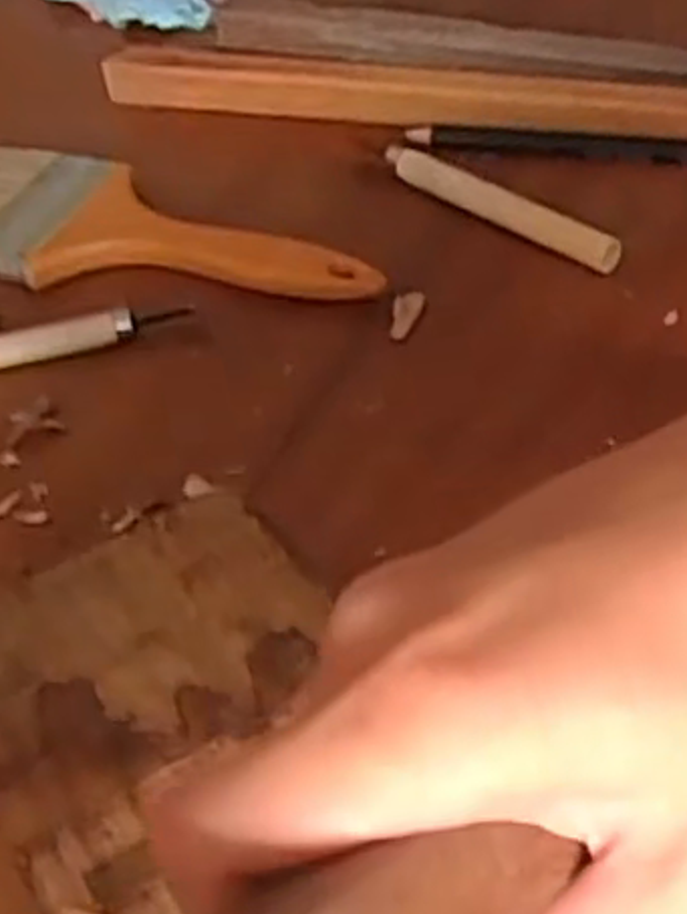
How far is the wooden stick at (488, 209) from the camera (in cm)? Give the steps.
Opposite edges: (385, 155), (619, 262)
True size ~ 9.5 cm
Size in the image = sqrt((619 - 385)**2 + (262 - 155)**2) = 257 px
Focal length ~ 1190 px
Distance from the camera = focal length * true size / size in the image = 1190 * 9.5 / 257 = 44.0 cm
